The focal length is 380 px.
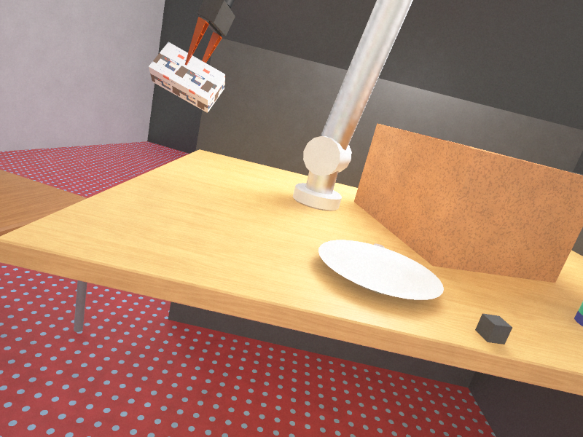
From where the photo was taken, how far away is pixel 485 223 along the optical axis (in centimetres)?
70.1

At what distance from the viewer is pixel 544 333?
1.785 ft

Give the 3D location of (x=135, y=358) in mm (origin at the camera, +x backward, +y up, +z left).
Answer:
(-1235, -452, 504)

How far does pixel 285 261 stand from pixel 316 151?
381 millimetres

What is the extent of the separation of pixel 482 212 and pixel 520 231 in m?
0.104

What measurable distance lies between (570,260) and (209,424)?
1.077 meters

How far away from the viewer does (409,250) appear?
0.762 meters

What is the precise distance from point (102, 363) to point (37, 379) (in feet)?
0.553

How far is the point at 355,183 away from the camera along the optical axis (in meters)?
1.291

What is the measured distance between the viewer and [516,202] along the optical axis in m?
0.700

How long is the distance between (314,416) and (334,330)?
87.3 centimetres

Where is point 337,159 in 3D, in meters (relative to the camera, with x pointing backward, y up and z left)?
(-0.860, 0.132, -0.102)

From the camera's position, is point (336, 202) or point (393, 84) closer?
point (336, 202)

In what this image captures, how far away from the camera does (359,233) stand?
2.609 feet

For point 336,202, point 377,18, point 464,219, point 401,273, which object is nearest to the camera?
point 401,273

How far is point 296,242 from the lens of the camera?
0.656 m

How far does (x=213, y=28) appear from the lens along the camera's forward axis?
988 millimetres

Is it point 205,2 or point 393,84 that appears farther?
point 393,84

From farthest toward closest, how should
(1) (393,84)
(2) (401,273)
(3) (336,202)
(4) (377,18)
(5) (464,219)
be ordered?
(1) (393,84)
(3) (336,202)
(4) (377,18)
(5) (464,219)
(2) (401,273)

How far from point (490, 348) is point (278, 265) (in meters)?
0.289

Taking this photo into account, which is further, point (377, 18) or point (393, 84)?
point (393, 84)

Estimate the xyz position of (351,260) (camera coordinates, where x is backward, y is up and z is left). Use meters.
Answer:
(-0.625, -0.068, -0.098)

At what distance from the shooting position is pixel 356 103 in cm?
84.1
